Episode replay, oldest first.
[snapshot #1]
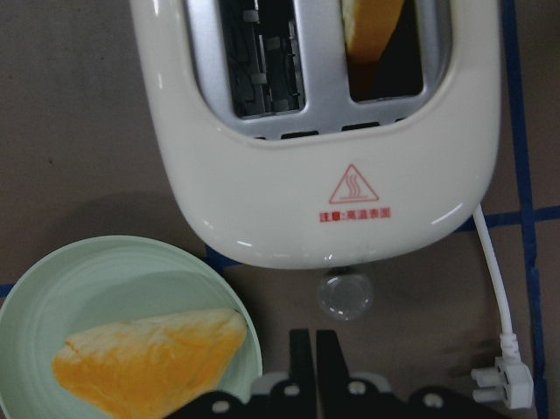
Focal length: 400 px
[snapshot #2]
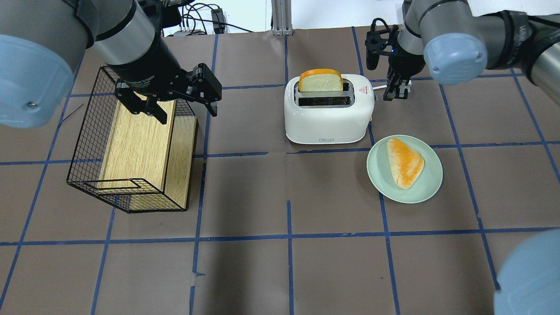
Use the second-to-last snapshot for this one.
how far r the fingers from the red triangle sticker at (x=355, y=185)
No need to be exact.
71 mm.

